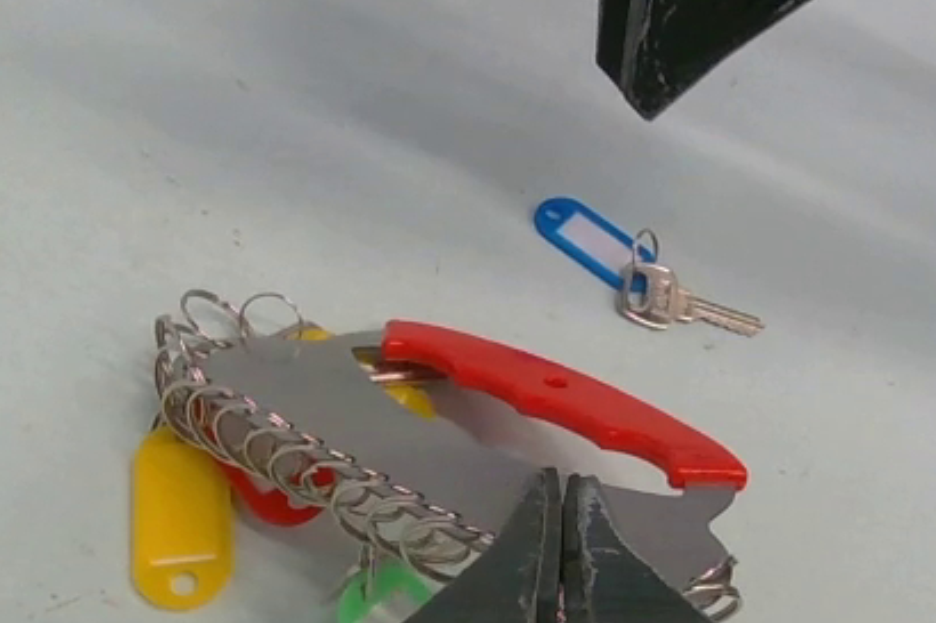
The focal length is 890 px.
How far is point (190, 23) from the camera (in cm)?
33.3
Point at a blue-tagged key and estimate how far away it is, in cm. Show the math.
Location: (567, 222)
Opposite edges: (543, 204), (626, 264)
Span in the image = √((626 - 543)² + (264 - 204)²) = 102 px
Real span ≈ 3.8 cm
Distance from the camera = focal length · real span / span in the image = 890 · 3.8 / 102 = 33.2 cm
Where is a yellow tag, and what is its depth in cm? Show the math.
Location: (181, 489)
Opposite edges: (133, 519), (231, 519)
Span in the image = 231 - 133 = 98 px
Real span ≈ 2.3 cm
Distance from the camera = focal length · real span / span in the image = 890 · 2.3 / 98 = 20.9 cm
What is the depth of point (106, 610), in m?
0.206
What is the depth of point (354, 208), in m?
0.301
